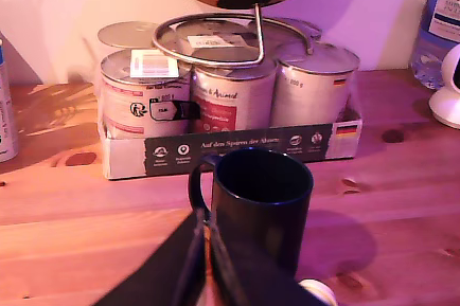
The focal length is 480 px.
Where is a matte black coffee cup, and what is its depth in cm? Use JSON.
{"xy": [262, 190], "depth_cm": 44.7}
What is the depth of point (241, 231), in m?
0.38
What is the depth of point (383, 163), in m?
0.58
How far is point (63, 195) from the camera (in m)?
0.51
